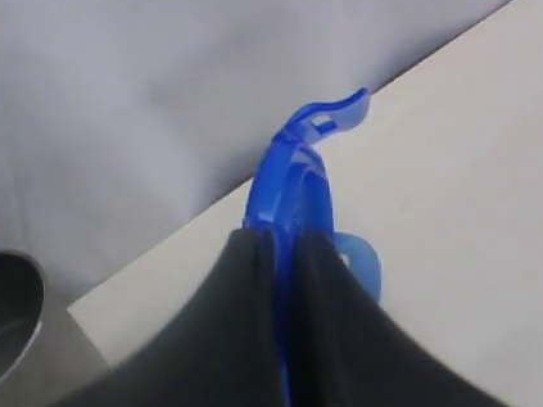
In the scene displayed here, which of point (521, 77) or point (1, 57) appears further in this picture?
point (521, 77)

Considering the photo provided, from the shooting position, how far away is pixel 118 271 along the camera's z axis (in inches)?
20.37

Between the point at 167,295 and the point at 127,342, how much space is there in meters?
0.04

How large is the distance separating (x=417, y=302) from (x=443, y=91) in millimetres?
201

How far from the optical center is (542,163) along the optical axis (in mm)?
454

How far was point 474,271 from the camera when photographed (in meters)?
0.42

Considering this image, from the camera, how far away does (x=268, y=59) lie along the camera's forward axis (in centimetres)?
48.2

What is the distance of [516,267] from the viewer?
1.348ft

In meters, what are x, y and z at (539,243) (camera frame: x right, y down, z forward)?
(0.176, 0.026, 0.417)

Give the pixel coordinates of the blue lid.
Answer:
(294, 186)

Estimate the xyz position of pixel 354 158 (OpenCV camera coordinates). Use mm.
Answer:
(68, -36, 511)

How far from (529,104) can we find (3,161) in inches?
15.28

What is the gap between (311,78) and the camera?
516 mm

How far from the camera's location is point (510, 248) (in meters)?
0.42

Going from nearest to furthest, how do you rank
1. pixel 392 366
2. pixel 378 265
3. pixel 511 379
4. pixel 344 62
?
pixel 392 366, pixel 511 379, pixel 378 265, pixel 344 62

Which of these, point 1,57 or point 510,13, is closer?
point 1,57

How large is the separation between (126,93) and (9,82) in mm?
76

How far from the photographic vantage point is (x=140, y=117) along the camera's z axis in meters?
0.45
